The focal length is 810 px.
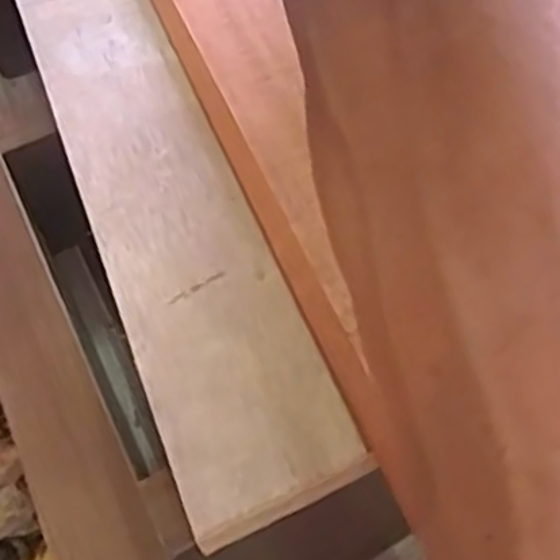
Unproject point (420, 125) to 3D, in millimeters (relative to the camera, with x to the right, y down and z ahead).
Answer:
(34, -37, 188)

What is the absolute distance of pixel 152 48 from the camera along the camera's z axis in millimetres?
566

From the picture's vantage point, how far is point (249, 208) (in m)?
0.459

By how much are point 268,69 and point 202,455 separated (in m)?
0.251

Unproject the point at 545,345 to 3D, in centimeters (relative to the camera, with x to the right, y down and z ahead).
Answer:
(6.2, 1.5, 18.7)

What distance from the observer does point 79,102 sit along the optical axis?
537mm

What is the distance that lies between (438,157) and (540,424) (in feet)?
0.223

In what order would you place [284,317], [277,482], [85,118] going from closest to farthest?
1. [277,482]
2. [284,317]
3. [85,118]

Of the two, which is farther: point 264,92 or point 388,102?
point 264,92

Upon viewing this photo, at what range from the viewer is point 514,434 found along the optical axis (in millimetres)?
193

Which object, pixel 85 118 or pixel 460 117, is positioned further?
pixel 85 118

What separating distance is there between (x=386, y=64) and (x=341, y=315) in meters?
0.209

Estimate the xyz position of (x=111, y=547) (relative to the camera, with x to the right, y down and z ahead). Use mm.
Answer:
(-72, 115, 378)

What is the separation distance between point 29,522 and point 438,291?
644 mm

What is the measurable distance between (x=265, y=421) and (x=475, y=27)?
0.792ft

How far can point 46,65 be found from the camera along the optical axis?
1.880 feet

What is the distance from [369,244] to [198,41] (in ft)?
1.240

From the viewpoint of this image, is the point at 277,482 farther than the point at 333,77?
Yes

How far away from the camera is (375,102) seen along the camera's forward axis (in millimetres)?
193

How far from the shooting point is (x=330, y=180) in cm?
20.6

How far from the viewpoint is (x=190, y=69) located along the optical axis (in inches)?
21.14

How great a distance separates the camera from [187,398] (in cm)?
39.3

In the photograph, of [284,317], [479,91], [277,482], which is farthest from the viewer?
[284,317]
